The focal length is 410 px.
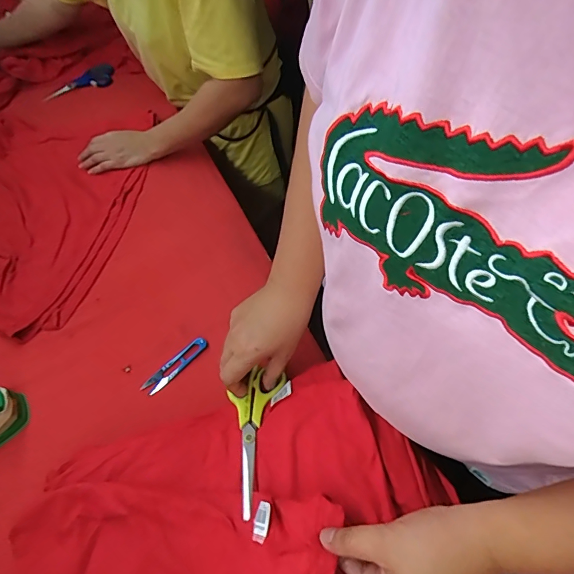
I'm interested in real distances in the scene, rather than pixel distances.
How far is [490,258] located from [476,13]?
0.104 meters

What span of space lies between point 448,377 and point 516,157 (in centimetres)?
14.7

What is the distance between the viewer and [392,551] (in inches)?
11.80

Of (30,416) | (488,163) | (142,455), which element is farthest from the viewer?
(30,416)

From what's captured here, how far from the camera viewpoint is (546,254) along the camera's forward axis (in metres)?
0.175

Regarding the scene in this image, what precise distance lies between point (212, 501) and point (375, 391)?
0.697ft

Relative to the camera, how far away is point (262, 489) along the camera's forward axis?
1.404ft

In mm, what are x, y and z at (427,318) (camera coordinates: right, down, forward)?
(84, 19, 246)

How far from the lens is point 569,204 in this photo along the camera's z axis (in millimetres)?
164

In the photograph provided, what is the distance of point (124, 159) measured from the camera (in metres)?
0.781

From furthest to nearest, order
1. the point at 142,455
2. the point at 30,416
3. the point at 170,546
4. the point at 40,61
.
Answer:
1. the point at 40,61
2. the point at 30,416
3. the point at 142,455
4. the point at 170,546

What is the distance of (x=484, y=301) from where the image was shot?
0.679 feet

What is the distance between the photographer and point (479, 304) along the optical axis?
210 mm

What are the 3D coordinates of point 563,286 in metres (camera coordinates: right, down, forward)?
(0.118, 0.000, 0.173)

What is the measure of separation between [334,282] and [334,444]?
20.6cm

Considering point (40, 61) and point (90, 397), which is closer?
point (90, 397)

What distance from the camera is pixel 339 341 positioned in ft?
1.293

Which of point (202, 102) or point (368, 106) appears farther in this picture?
point (202, 102)

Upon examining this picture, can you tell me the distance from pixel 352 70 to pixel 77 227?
63.8 centimetres

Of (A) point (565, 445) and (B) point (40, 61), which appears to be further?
(B) point (40, 61)

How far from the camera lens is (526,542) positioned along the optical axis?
0.922 feet

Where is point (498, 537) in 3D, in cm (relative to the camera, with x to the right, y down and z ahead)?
(14.9, 17.6, 28.6)
